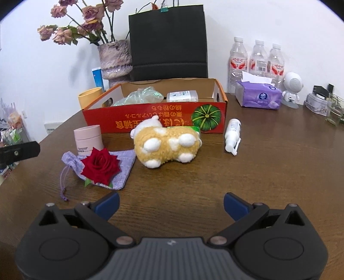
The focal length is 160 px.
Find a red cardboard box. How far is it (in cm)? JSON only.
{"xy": [169, 115], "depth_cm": 31.8}
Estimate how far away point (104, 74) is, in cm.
52.7
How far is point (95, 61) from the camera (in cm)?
61.9
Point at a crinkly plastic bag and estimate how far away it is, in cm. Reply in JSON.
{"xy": [144, 97], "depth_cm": 42.0}
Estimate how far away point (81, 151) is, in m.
0.273
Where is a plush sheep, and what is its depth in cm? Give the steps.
Pixel: (165, 144)
Edge pixels: (134, 145), (200, 134)
Size in pixels = √((200 - 134)² + (145 - 134)²) = 67 px
True size ≈ 10.3 cm
Distance from the camera = focal length × true size / size in pixels = 160 × 10.3 / 67 = 24.6 cm
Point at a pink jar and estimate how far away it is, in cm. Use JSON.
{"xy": [88, 140], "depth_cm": 27.0}
